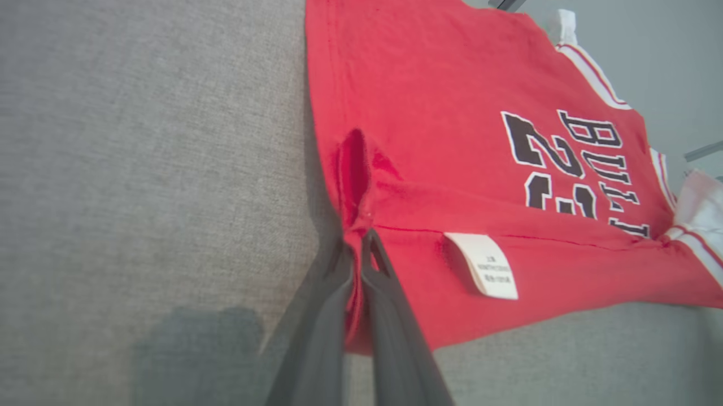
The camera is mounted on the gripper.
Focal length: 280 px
[request] distance from camera to point [241, 56]?
[a] 27.5 cm [b] 13.3 cm [c] 56.5 cm
[reply] b
[request] what is distance between point [498, 206] and point [277, 109]
[a] 5.9 cm [b] 12.7 cm
[reply] b
[request] How far back from the lens is point [556, 192]?
[a] 19.0 cm [b] 38.4 cm
[reply] a
[request] Please determine how far apart point [366, 372] and point [241, 56] are.
[a] 9.9 cm [b] 25.1 cm [c] 6.2 cm [d] 15.7 cm
[reply] d
[request] Compared with point [366, 372], is point [498, 206] farther from the camera?
[a] Yes [b] No
[reply] a
[request] Do you think point [277, 109] or point [667, 267] is closer to the camera?
[a] point [667, 267] [b] point [277, 109]
[reply] b
[request] What's the as-the-crow-flies distance from point [556, 192] to point [667, 267]?
[a] 11.1 cm [b] 5.4 cm [c] 22.6 cm
[reply] a
